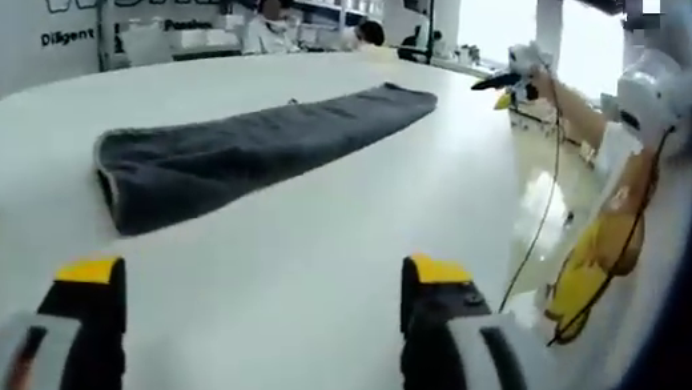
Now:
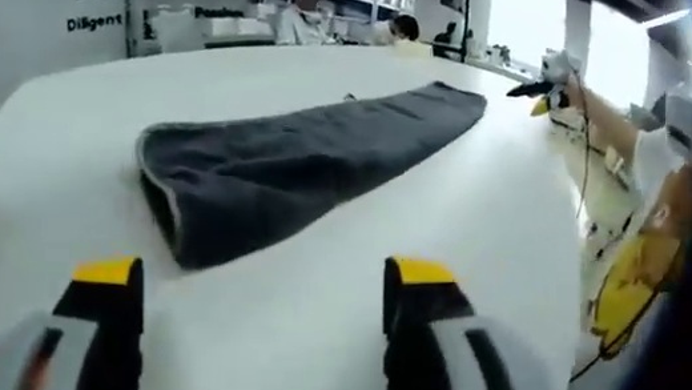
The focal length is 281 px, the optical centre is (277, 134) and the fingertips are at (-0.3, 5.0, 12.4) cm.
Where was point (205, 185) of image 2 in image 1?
[142, 174]
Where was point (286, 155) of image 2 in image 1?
[211, 150]
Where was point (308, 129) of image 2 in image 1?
[244, 130]
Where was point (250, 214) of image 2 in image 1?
[175, 196]
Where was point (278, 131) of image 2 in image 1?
[214, 132]
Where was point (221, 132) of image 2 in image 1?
[165, 135]
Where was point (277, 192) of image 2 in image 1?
[198, 179]
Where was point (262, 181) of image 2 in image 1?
[188, 171]
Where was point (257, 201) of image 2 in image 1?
[177, 186]
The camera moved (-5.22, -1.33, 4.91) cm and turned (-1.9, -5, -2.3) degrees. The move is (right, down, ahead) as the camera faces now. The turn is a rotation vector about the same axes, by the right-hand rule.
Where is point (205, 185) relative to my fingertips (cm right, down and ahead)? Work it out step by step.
In image 1: (142, 174)
Lens distortion: too large to triangulate
Depth ≈ 18.8 cm
Right of the camera = (x - centre x) × depth / focal length = (205 - 277) × 18.8 / 281 = -4.8 cm
Down from the camera = (y - centre y) × depth / focal length = (185 - 134) × 18.8 / 281 = 3.4 cm
Offset = (right, down, depth) - fingertips = (-4.8, 3.4, 18.8) - (-0.3, 5.0, 12.4) = (-4.5, -1.6, 6.4) cm
Between the fingers? no
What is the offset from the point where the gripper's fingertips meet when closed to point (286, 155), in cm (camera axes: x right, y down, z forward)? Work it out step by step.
In image 1: (211, 150)
Lens distortion: small
With the camera's turn undone = (211, 150) rotated by (1.9, 5, 2.3) degrees = (236, 138)
Parallax in x = 236 - 286 = -50 px
Pixels from centre = 236 - 277 = -41 px
Depth = (focal length × move right - pixels from centre × move ahead) / parallax = (281 × (-5.22) - (-41) × 4.91) / (-50) = (-1466.82 - (-201.31)) / (-50) = -1265.51 / (-50) = 25.3 cm
Right of the camera = (x - centre x) × depth / focal length = (286 - 277) × 25.3 / 281 = 0.8 cm
Down from the camera = (y - centre y) × depth / focal length = (155 - 134) × 25.3 / 281 = 1.9 cm
Offset = (right, down, depth) - fingertips = (0.8, 1.9, 25.3) - (-0.3, 5.0, 12.4) = (1.1, -3.1, 12.9) cm
Between the fingers? no
